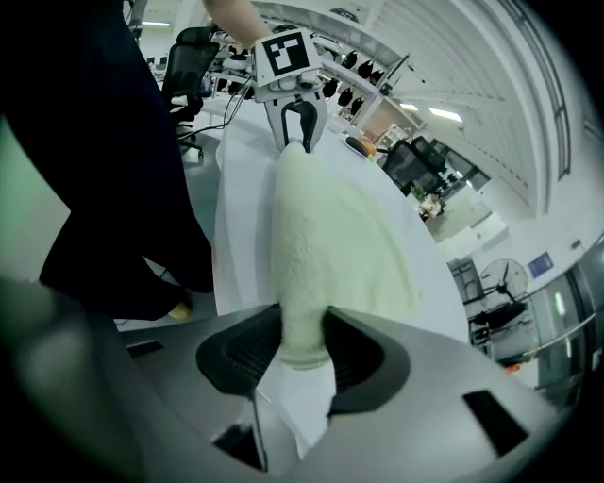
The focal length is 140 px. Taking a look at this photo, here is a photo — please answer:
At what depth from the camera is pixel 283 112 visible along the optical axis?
0.185 m

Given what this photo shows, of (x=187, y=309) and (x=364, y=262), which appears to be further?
(x=187, y=309)

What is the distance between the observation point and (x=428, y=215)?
7.971 ft

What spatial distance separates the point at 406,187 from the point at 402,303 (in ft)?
4.118

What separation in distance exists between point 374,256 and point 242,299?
154 millimetres

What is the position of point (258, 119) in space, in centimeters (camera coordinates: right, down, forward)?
(-12.8, -34.1, 32.5)

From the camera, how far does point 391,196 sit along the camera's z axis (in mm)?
423

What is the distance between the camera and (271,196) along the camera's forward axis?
0.181 m

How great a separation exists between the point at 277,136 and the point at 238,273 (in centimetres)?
22.3

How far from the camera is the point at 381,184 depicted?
443 mm

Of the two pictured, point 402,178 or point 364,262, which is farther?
point 402,178

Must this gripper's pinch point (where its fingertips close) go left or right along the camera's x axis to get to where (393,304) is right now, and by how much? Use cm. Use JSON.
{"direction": "right", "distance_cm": 11.8}

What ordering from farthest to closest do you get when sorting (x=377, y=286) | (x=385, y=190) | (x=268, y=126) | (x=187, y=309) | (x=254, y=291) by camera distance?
(x=187, y=309) → (x=385, y=190) → (x=268, y=126) → (x=377, y=286) → (x=254, y=291)

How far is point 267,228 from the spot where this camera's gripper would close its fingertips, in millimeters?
85

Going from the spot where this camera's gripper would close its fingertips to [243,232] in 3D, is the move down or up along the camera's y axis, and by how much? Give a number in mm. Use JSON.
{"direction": "up", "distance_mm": 59}

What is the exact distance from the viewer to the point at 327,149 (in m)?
0.388

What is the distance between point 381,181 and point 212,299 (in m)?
0.944

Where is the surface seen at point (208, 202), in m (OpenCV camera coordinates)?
(-0.693, -0.266, 0.908)

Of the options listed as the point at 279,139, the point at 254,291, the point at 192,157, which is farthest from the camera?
the point at 192,157

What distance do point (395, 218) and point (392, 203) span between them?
3.09 inches

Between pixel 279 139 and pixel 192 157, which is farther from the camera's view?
pixel 192 157

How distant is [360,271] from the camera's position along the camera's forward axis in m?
0.147

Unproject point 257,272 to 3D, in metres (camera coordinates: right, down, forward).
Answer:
(-0.042, 0.030, 0.124)

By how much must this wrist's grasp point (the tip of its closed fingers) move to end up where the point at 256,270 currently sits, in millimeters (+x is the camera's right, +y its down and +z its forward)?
(-36, -24, 18)

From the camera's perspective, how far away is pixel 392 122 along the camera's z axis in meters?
3.944

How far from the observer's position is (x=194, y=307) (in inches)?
22.89

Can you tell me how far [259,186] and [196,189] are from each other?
3.623 ft
